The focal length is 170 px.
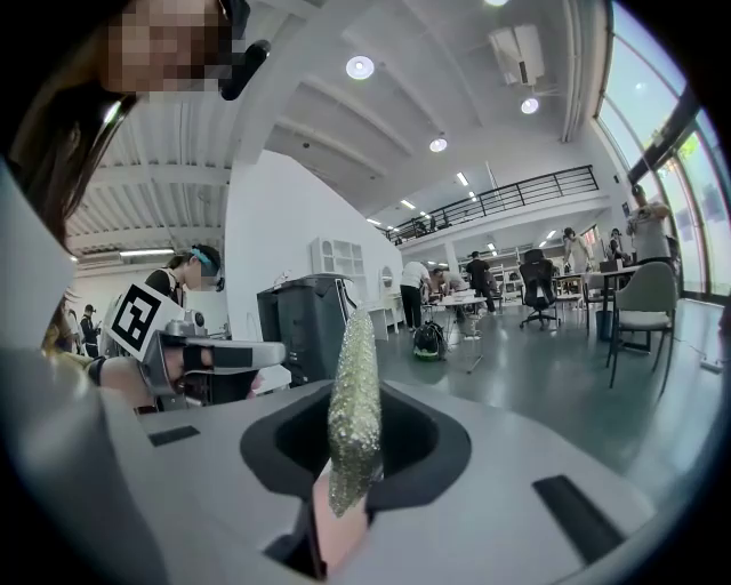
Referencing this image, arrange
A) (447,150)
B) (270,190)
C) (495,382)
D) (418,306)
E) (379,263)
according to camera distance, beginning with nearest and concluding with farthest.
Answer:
(495,382), (270,190), (418,306), (379,263), (447,150)

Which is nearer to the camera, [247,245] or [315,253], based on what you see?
[247,245]

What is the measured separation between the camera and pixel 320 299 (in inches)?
49.98

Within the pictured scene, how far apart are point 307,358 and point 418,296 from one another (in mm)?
2455

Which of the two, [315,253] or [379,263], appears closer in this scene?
[315,253]

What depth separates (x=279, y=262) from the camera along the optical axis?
2179 millimetres

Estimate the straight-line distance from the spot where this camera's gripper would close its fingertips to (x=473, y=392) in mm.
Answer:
1443

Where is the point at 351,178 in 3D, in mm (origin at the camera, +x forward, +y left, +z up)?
(5895, 416, 4486)

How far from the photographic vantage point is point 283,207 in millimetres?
2317

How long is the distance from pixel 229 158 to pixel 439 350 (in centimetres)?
316.2

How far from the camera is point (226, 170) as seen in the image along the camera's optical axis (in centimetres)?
141.9

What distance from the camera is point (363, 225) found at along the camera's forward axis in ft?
11.980

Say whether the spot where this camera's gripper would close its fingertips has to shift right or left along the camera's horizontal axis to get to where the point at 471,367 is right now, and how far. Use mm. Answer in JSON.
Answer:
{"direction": "right", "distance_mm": 1068}

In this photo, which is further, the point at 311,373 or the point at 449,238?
the point at 449,238

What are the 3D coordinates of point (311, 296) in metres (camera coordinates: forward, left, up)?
(1.236, 0.373, -0.011)

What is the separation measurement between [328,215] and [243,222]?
1.965 m

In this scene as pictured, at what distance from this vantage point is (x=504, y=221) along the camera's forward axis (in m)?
3.969

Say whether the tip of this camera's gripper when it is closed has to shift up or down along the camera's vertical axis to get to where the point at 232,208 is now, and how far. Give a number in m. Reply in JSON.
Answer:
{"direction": "up", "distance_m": 0.804}

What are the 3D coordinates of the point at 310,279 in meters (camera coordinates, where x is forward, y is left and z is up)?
(1.245, 0.386, 0.116)

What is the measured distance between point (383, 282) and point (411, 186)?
4.441 m

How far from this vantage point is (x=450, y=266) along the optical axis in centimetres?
514.7

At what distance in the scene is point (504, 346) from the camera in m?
1.675

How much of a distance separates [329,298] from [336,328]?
244 millimetres

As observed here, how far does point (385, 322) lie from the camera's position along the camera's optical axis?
9.556ft

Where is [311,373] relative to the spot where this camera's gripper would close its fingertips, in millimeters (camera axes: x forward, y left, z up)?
(1118, 381, -545)

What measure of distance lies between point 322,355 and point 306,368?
173 millimetres

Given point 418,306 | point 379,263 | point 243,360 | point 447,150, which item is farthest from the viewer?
point 447,150
